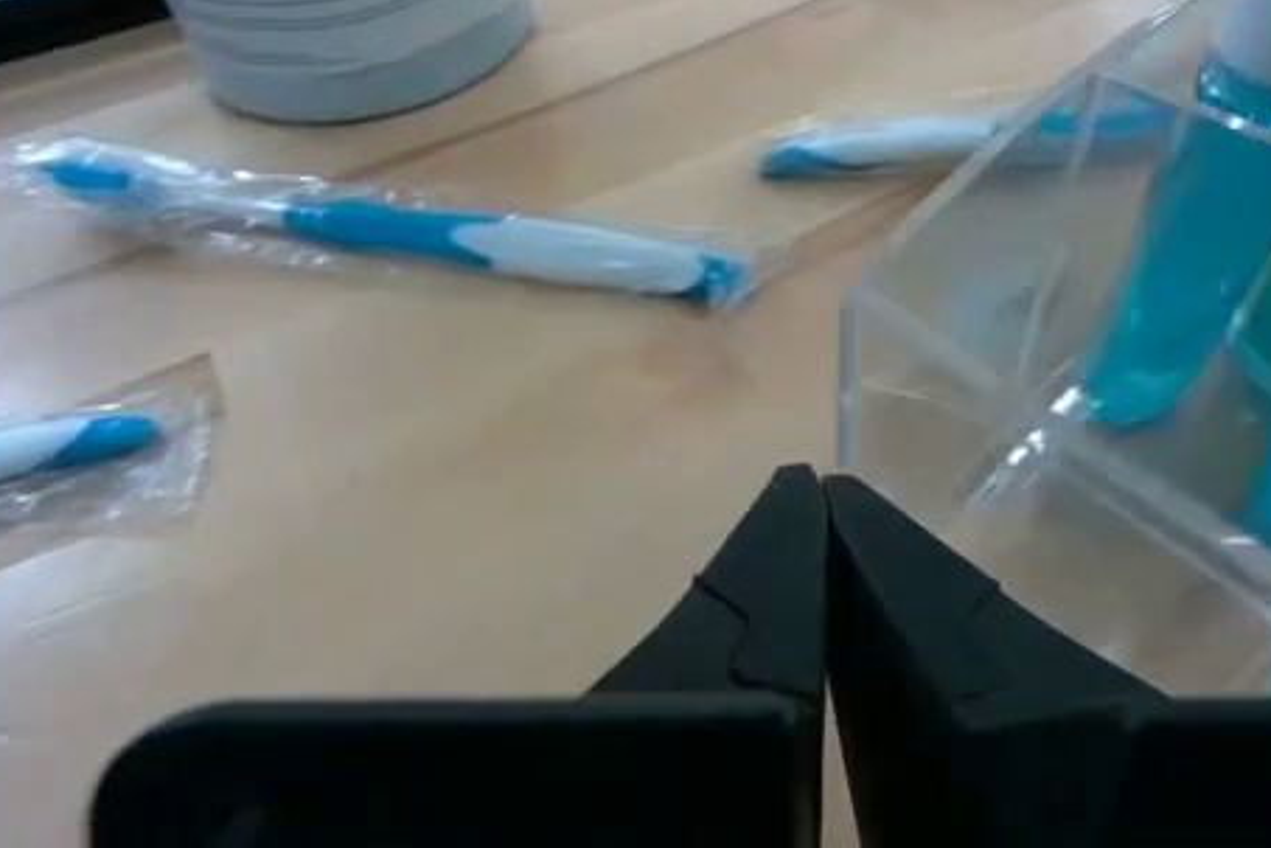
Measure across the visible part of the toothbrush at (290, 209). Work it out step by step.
Actual size ≈ 18.0 cm
Edges: (39, 170), (749, 281)
Apparent size = sqrt((749 - 39)^2 + (281 - 170)^2) = 719 px
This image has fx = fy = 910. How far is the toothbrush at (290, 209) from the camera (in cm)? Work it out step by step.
Distance from the camera = focal length * actual size / apparent size = 910 * 18.0 / 719 = 22.8 cm
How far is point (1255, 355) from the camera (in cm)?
15.0
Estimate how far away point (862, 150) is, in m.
0.235
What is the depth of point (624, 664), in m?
0.064
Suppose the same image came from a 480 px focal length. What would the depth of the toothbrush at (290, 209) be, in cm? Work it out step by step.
Distance from the camera = focal length * actual size / apparent size = 480 * 18.0 / 719 = 12.0 cm
